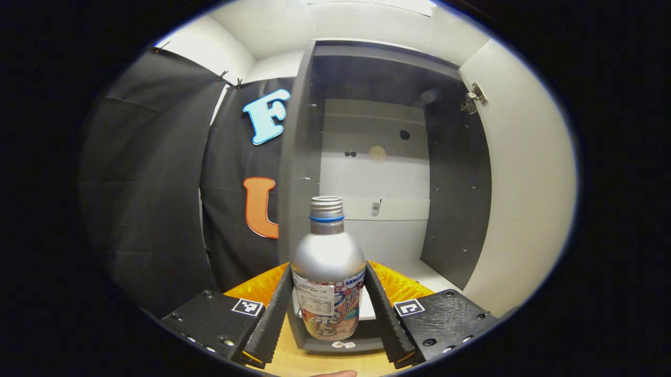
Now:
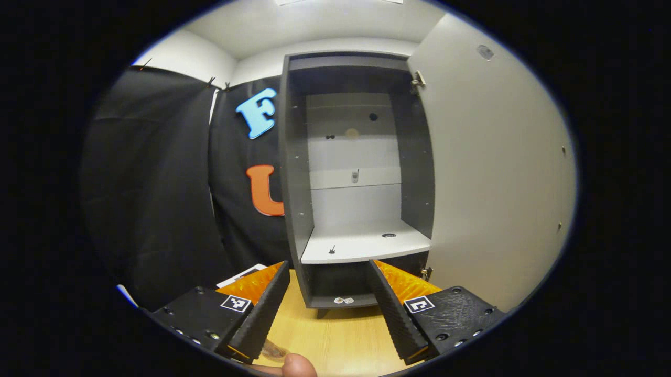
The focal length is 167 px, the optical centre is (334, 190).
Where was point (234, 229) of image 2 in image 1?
[222, 245]
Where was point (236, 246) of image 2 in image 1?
[222, 264]
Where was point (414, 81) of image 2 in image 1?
[471, 95]
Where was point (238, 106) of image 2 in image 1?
[246, 105]
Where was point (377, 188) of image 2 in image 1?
[399, 224]
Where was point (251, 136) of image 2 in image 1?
[255, 141]
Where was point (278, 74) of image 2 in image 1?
[294, 75]
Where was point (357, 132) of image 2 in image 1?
[384, 151]
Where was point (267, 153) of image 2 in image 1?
[270, 164]
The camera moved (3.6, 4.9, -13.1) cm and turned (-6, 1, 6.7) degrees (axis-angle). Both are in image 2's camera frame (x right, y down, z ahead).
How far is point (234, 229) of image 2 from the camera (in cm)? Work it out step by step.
In image 1: (222, 245)
Lens distortion: too large to triangulate
Estimated depth ≈ 81.8 cm
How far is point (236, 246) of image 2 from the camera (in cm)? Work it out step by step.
In image 1: (222, 264)
Lens distortion: too large to triangulate
Estimated depth ≈ 82.3 cm
